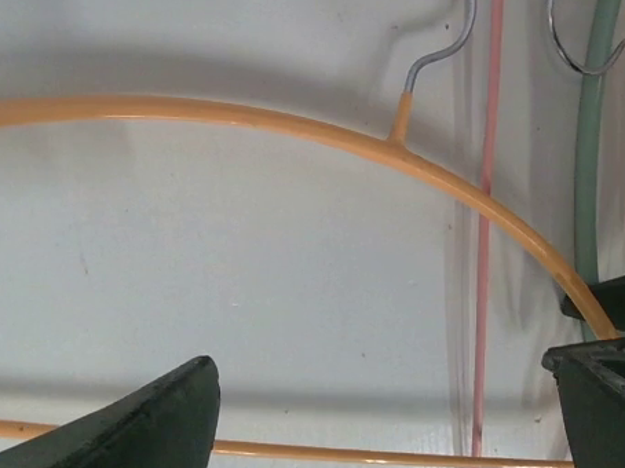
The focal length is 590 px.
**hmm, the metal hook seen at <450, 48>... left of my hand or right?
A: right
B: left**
A

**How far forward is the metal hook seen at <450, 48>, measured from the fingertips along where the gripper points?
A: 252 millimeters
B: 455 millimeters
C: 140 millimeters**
C

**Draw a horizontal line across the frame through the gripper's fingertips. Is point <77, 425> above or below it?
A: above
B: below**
B

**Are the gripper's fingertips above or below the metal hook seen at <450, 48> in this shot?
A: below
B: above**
A

